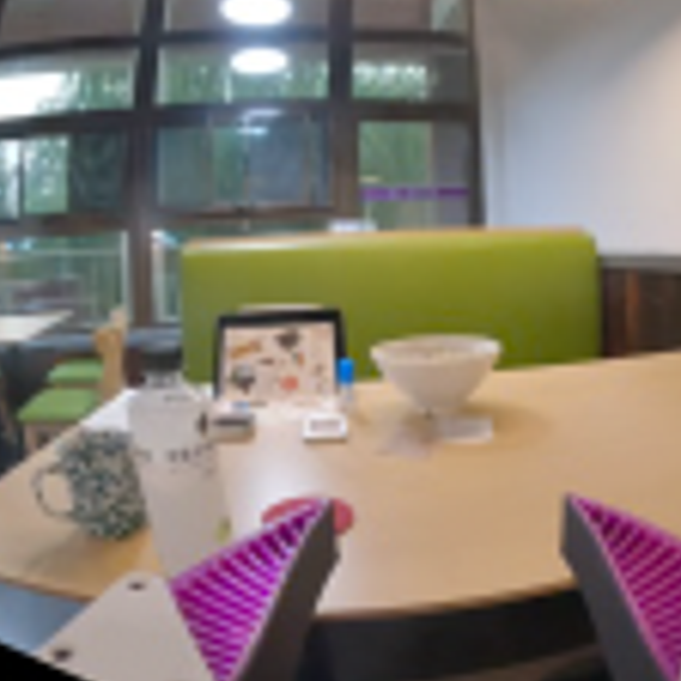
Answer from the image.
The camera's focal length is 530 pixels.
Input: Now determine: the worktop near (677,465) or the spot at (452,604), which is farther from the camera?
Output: The worktop near (677,465).
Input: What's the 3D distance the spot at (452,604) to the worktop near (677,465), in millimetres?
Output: ~340 mm.
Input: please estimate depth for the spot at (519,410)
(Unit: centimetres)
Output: ~77.0 cm.
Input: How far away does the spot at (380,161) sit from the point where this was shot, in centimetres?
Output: ~295.8 cm.
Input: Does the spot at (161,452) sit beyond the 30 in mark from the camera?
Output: No.
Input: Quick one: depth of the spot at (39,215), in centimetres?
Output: ~278.1 cm.
